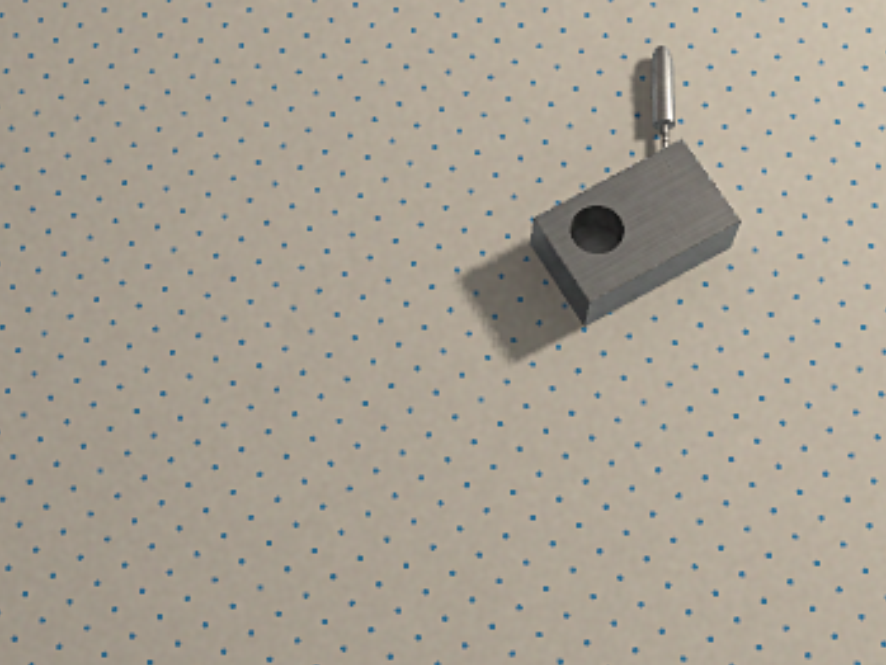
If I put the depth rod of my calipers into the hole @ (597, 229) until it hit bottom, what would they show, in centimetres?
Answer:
1.9 cm
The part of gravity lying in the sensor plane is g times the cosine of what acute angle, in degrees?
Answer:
68°
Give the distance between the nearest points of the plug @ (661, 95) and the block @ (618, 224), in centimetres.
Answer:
0.6 cm
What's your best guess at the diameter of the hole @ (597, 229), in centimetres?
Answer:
2.3 cm
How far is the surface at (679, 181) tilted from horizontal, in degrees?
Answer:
0°
